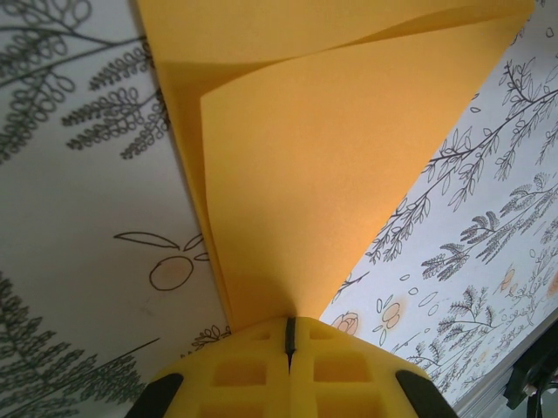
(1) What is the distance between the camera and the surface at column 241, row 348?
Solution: Close to 0.073 m.
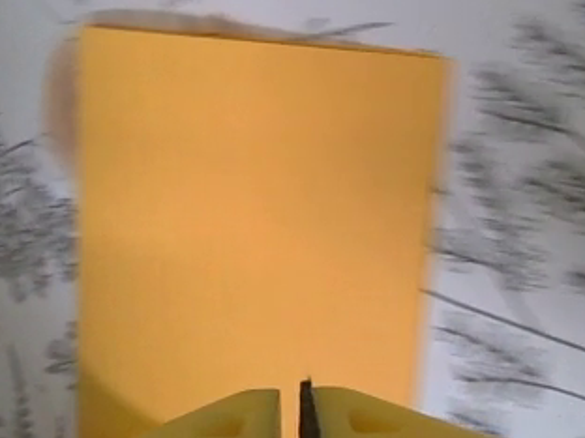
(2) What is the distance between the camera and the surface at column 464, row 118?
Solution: Close to 0.119 m.
